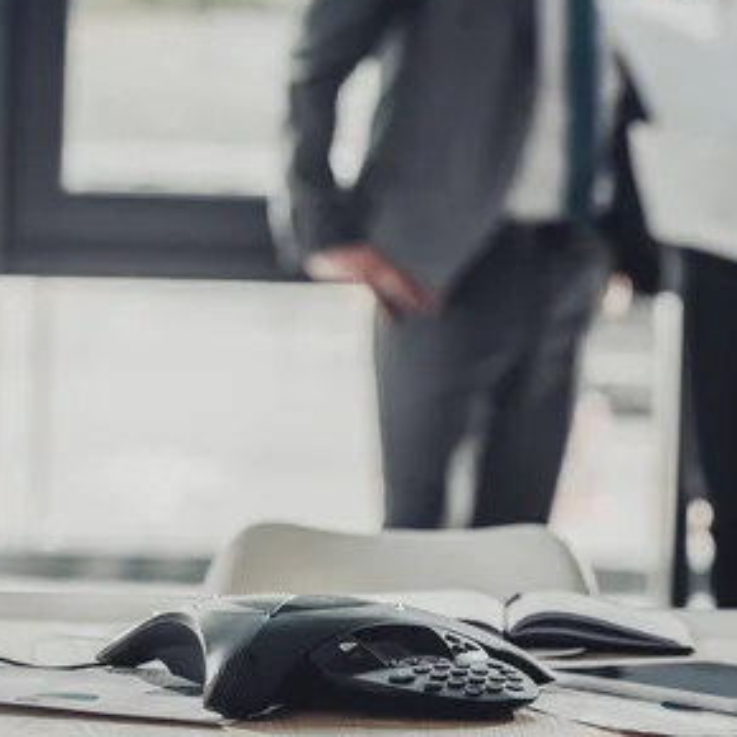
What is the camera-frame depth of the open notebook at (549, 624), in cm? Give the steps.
Edges: (374, 598), (658, 610)
Actual size across the view ≈ 28.5 cm
Size in pixels = √((658 − 374)² + (610 − 598)²) = 284 px
Focal length ≈ 4270 px
Depth = focal length × actual size / size in pixels = 4270 × 28.5 / 284 = 428.5 cm
